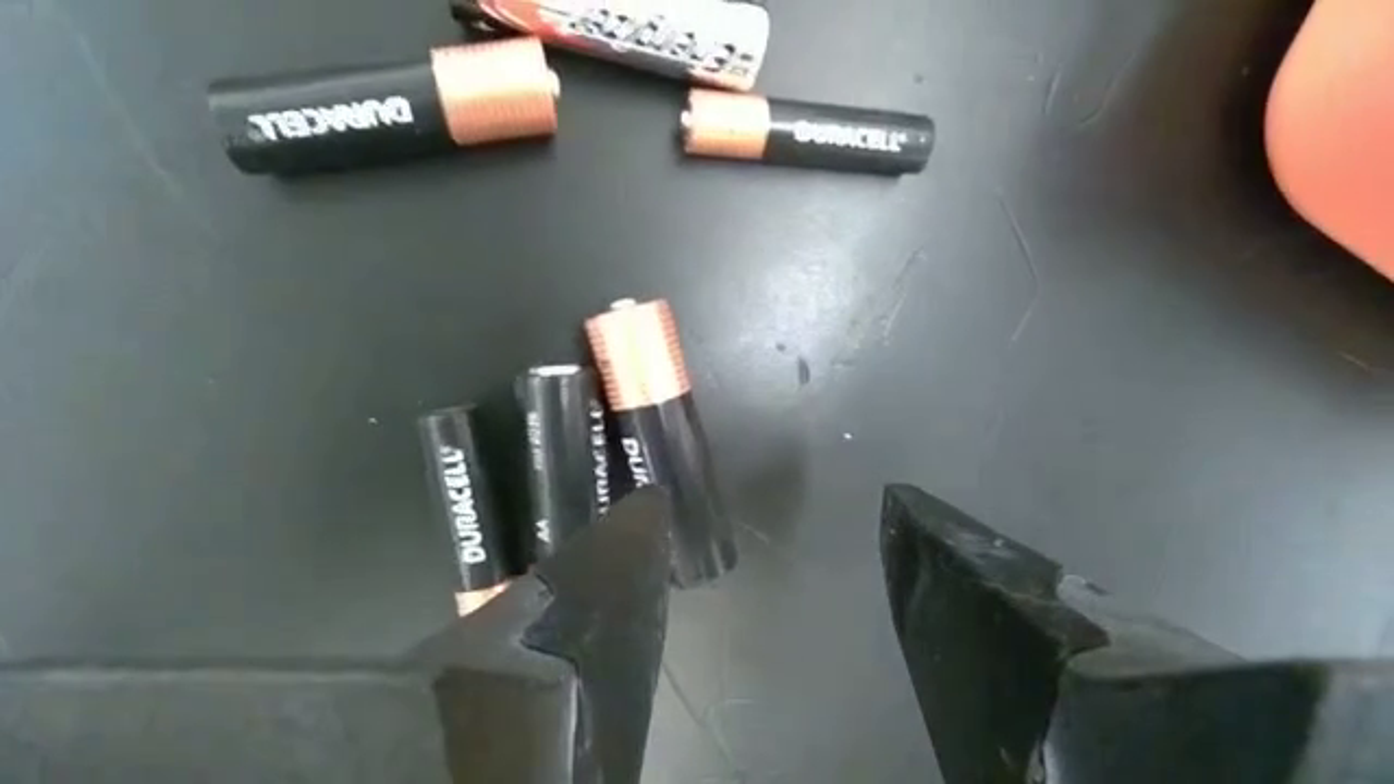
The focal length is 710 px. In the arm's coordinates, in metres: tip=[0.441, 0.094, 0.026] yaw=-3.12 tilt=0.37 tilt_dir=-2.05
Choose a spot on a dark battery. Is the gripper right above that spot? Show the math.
Dark battery: at (632, 334)
Going straight down, the gripper lands at: (741, 493)
Gap right in the image ≈ -0.020 m
Gap up in the image ≈ 0.027 m
Image right, in the arm's axes = (cos(yaw), sin(yaw)) = (cos(-3.12), sin(-3.12)) = (-1.000, -0.022)
Image up, in the arm's axes = (-sin(yaw), cos(yaw)) = (0.022, -1.000)
Move = gap right × image right + gap up × image up = -0.020 × (-1.000, -0.022) + 0.027 × (0.022, -1.000) = (0.021, -0.027) m
New position = tip + move = (0.441, 0.094) + (0.021, -0.027) = (0.462, 0.067) m
Distance to move = √(0.021² + (-0.027)²) = 0.034 m
Lined up (within 0.02 m)? 0.034 ≥ 0.02, so no
